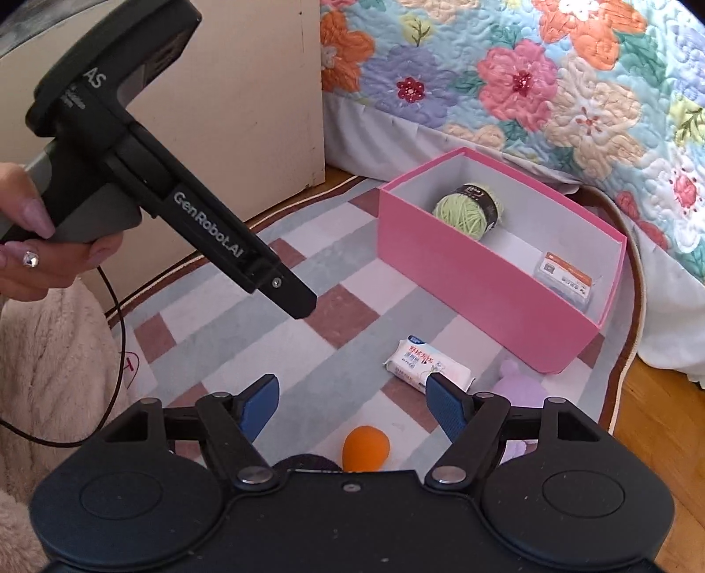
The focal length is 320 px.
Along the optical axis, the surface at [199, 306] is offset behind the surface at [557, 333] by 10.8 centimeters.
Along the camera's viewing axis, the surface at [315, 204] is 52.5 centimeters out.
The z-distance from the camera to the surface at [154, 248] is 39.6 centimeters.
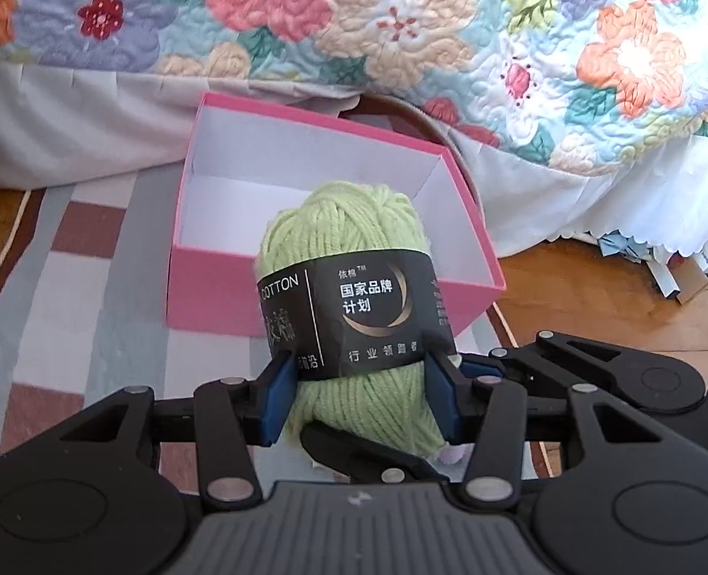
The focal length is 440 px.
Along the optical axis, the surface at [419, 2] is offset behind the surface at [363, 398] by 20.3 centimeters.
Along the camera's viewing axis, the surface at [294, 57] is 43.6 centimeters out.
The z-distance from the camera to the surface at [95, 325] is 32.5 centimeters.
